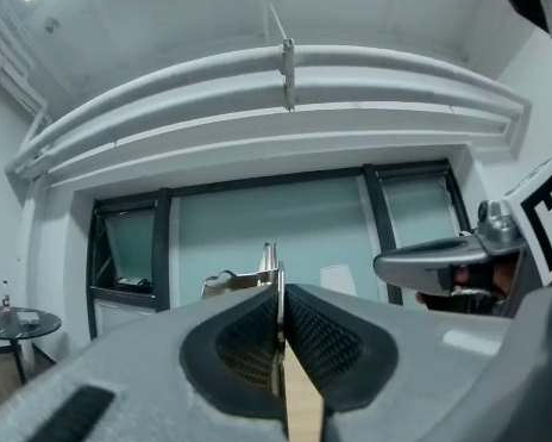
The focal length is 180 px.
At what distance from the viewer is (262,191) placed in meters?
1.39

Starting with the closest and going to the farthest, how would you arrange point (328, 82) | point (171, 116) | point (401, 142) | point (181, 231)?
point (328, 82), point (171, 116), point (401, 142), point (181, 231)

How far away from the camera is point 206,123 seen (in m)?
0.99

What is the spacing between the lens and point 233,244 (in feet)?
4.38

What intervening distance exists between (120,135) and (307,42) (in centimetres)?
177.5

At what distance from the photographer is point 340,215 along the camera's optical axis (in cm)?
131.7

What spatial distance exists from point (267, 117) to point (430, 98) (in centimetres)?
111.0

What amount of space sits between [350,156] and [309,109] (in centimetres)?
43.4

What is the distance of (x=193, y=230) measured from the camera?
1.38 m

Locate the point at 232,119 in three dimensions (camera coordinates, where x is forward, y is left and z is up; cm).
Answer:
(98.5, 27.3, 61.7)

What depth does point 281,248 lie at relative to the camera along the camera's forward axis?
1306 mm

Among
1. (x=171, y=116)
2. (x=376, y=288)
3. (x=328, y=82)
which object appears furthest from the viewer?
(x=376, y=288)

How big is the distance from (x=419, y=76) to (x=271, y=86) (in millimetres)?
977

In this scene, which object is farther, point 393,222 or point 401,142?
point 393,222

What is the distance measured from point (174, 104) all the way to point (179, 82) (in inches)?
6.75

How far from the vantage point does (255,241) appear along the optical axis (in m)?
1.33

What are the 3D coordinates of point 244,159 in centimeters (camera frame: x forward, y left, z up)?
(107.3, 20.0, 38.5)

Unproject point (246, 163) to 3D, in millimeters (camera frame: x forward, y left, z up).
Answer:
(1120, 192, 369)

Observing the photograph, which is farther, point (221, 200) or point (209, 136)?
point (221, 200)

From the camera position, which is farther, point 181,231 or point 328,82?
point 181,231

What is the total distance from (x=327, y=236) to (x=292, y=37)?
1.90 m

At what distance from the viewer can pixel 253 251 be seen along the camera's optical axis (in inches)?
51.83

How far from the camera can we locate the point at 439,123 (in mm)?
1019
